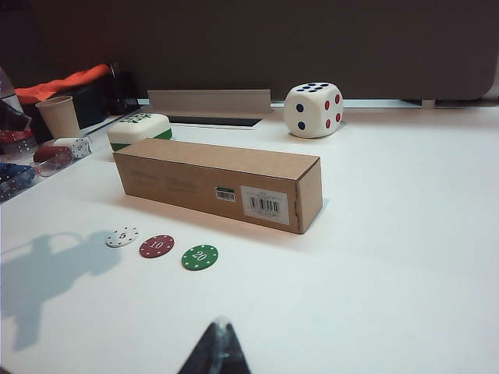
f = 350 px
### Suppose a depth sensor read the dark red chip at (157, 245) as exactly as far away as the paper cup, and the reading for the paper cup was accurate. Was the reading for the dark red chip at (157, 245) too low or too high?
too high

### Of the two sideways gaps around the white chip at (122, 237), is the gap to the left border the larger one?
no

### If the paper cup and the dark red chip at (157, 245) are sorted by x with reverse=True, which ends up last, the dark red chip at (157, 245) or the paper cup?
the paper cup

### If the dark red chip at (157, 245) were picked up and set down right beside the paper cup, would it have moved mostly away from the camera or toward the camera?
away from the camera

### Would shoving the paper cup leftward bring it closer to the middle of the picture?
no

